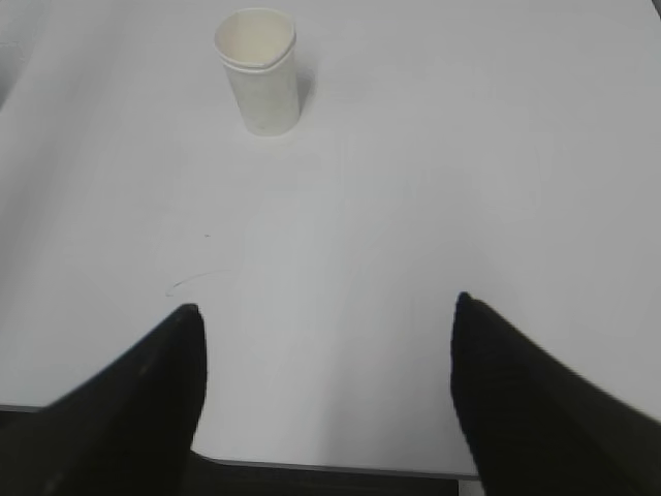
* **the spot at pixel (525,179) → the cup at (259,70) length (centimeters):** 23
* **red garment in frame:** no
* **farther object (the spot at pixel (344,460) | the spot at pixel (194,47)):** spot at pixel (194,47)
